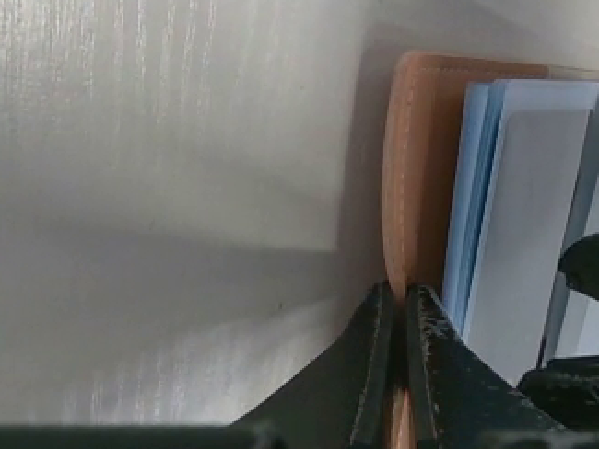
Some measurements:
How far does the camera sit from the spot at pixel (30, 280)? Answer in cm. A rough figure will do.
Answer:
Depth: 11 centimetres.
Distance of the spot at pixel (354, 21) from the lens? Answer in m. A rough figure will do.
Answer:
The camera is 0.13 metres from the spot at pixel (354, 21).
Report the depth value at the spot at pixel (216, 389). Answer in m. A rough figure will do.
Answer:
Roughly 0.14 metres.
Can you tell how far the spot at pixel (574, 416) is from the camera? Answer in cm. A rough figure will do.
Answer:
12 centimetres or so.
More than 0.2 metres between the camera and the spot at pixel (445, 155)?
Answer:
nope
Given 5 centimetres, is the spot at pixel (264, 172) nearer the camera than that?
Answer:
nope
